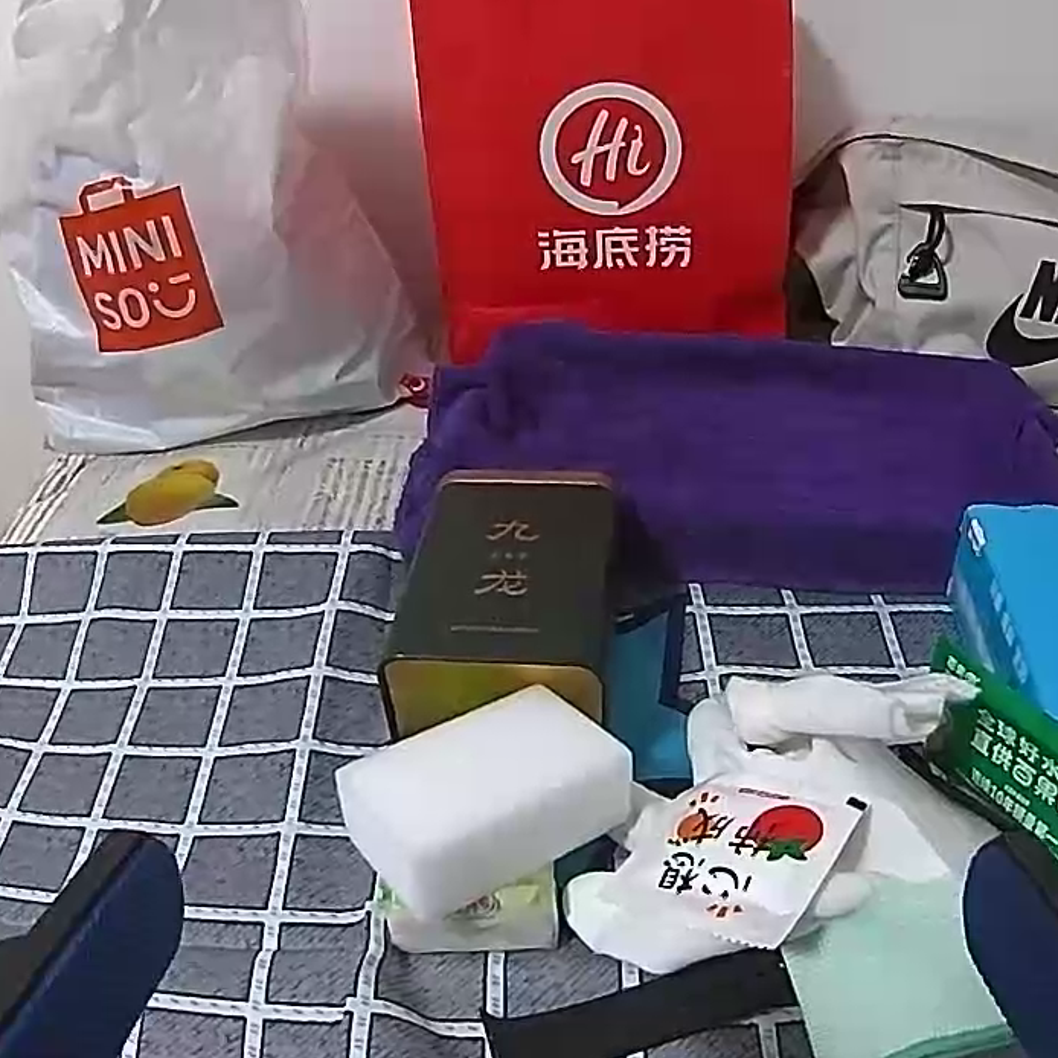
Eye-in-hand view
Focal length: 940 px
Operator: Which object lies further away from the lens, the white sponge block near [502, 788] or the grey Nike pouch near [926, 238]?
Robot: The grey Nike pouch
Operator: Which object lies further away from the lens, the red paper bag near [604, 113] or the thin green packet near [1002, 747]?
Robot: The red paper bag
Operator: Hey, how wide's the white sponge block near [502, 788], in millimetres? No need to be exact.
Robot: 54 mm
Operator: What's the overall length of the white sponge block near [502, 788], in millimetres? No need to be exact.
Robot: 85 mm
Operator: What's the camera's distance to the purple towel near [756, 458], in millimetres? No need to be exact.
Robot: 527 mm
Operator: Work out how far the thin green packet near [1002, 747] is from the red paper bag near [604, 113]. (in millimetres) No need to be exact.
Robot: 421 mm
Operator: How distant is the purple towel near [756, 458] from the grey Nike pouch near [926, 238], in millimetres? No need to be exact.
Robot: 204 mm
